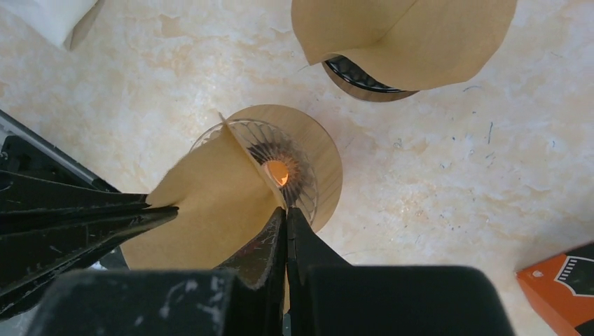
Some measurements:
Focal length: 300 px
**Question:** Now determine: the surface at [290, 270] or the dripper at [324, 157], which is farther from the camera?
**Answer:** dripper at [324, 157]

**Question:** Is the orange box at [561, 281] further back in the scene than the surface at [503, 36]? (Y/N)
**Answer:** Y

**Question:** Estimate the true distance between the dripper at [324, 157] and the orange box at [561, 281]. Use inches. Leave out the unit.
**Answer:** 11.7

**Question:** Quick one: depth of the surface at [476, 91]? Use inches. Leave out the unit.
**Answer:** 13.3

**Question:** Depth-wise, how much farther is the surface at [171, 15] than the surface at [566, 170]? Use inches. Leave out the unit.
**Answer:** 2.2

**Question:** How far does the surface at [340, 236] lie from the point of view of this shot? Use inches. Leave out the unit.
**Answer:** 15.5

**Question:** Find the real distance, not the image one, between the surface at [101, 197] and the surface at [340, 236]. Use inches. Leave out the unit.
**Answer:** 12.3

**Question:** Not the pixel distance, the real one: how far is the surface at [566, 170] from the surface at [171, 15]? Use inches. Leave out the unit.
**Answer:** 20.0

